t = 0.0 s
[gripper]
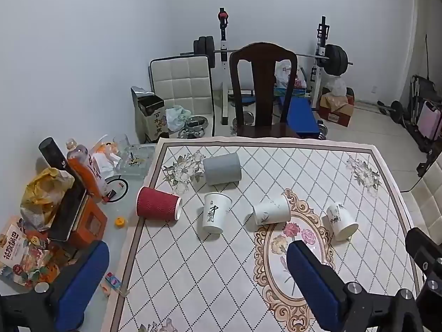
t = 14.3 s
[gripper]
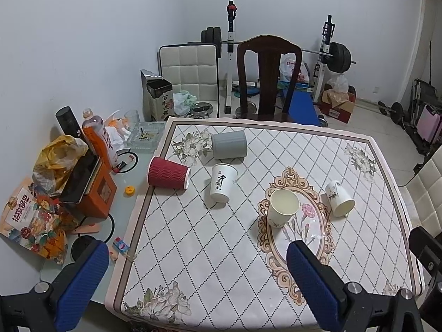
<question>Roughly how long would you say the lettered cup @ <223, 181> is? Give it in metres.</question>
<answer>0.105 metres</answer>
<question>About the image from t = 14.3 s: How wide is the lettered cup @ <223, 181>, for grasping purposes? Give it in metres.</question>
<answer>0.060 metres</answer>
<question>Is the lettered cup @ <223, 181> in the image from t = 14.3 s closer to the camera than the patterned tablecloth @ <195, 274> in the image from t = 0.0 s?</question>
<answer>no</answer>
